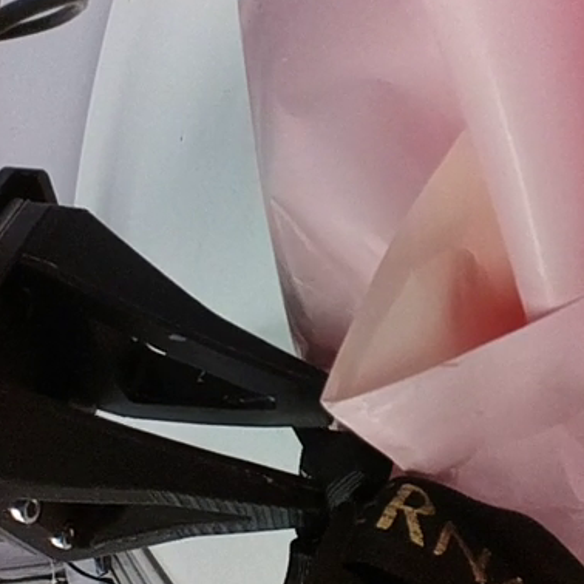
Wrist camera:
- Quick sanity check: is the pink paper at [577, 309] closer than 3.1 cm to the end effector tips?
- nope
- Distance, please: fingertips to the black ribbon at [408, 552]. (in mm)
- around 27 mm
